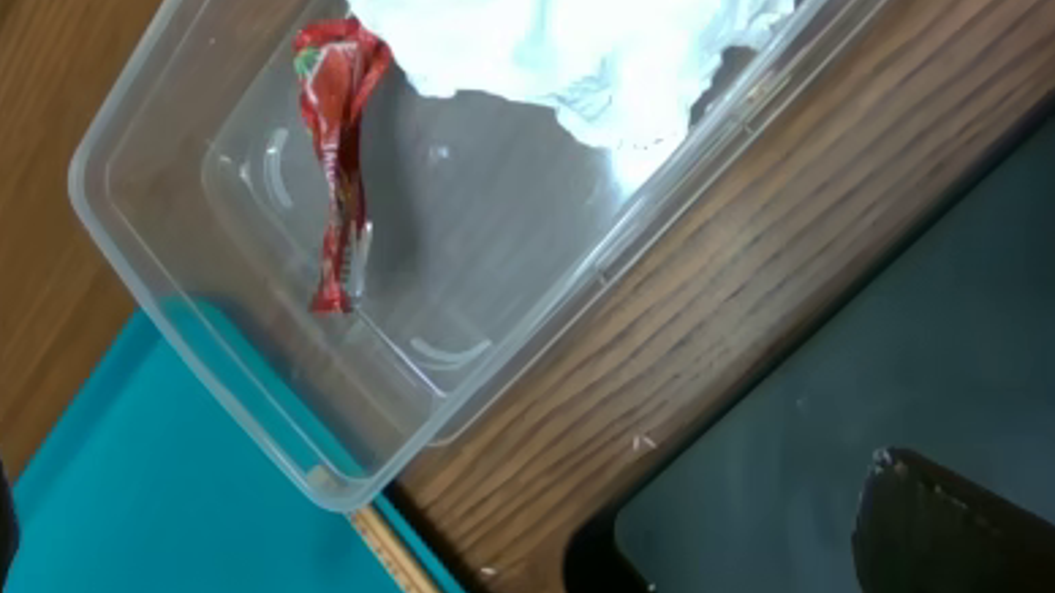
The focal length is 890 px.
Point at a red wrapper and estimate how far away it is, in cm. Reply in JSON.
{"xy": [338, 50], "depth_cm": 39.8}
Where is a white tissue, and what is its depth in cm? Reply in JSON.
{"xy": [575, 17], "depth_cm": 33.7}
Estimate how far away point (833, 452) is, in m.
0.335
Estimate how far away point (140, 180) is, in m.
0.390
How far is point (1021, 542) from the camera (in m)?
0.071
